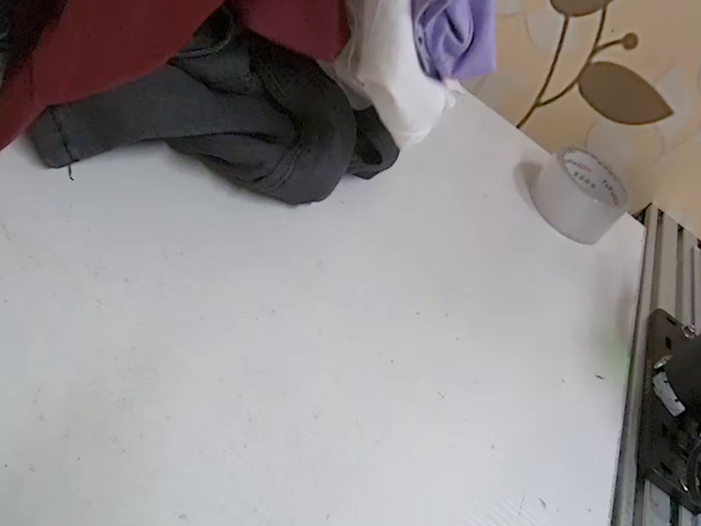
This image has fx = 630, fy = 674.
[INFO] the cloth near 378,69 camera distance: 14.9 inches
[INFO] the tape roll_width: 3.4 inches
[INFO] sensor-to-black garment near 240,104 distance: 17.2 inches
[INFO] the tape roll observed depth: 23.4 inches
